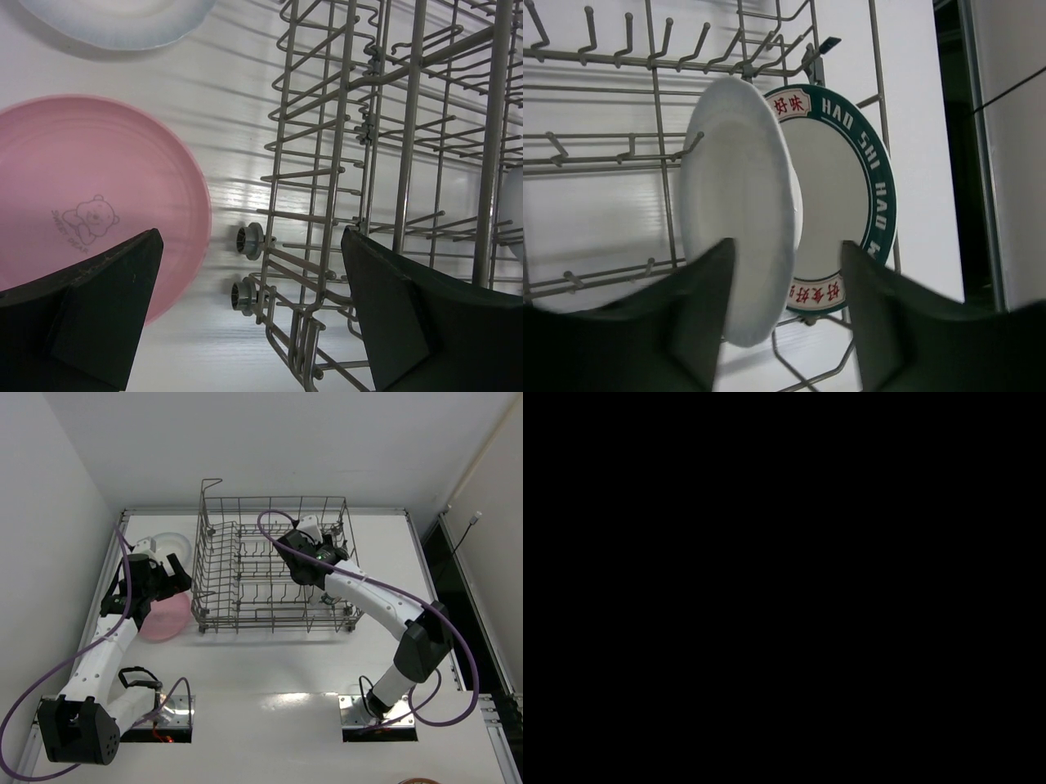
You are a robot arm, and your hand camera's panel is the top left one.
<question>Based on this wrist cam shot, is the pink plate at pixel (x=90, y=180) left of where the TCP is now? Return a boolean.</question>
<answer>true</answer>
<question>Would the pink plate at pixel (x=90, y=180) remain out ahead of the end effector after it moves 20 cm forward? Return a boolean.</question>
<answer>false</answer>
